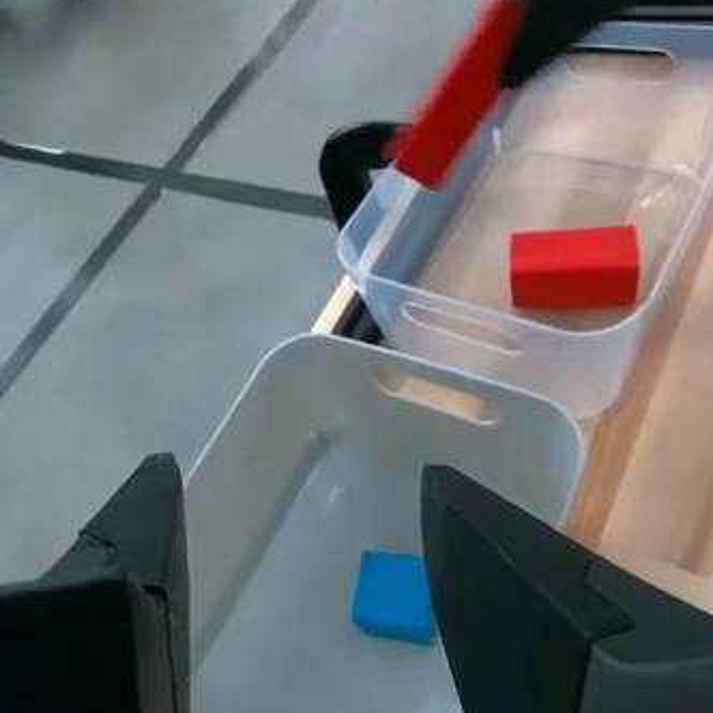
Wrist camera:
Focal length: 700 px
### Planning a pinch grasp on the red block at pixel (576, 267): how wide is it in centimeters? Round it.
4 cm

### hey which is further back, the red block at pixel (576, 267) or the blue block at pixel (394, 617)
The red block

